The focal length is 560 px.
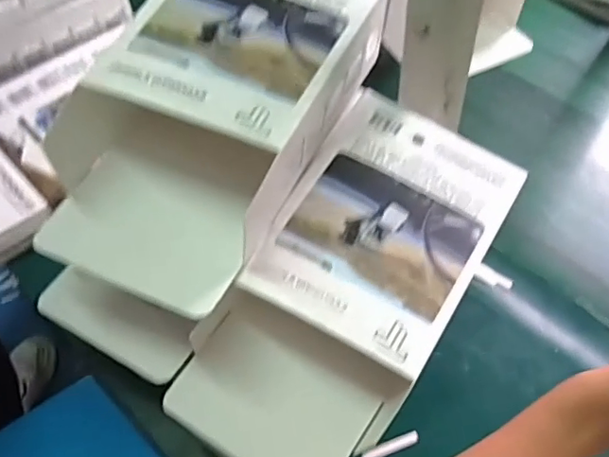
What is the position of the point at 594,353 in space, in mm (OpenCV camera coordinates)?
(246, 105, 447)

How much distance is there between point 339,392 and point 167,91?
8.51 inches

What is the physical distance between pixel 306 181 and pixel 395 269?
0.284 ft

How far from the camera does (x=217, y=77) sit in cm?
35.0

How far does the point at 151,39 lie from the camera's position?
0.37 m

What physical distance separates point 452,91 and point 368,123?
0.254 ft

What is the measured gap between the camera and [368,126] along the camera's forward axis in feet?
1.32

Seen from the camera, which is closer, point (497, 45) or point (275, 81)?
point (275, 81)

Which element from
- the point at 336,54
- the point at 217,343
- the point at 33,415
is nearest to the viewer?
the point at 336,54

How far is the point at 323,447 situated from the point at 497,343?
19.1 cm

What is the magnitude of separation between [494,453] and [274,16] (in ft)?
0.99

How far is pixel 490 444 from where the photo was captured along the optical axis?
12.67 inches

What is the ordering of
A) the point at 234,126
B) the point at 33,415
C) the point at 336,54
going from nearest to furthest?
1. the point at 234,126
2. the point at 336,54
3. the point at 33,415

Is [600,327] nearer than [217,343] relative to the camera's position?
No

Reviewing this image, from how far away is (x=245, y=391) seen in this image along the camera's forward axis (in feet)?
1.25

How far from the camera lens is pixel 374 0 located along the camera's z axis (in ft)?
1.30

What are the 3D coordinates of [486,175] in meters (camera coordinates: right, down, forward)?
(0.126, -0.035, 0.383)

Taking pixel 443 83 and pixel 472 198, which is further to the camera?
pixel 443 83

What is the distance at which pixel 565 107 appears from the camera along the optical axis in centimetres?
65.6

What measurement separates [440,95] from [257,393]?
25.4 cm

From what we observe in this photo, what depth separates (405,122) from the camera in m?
0.41

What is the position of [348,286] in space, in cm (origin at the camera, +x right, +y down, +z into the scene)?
(2.8, 3.6, 34.1)

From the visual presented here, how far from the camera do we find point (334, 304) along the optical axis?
33.6 centimetres
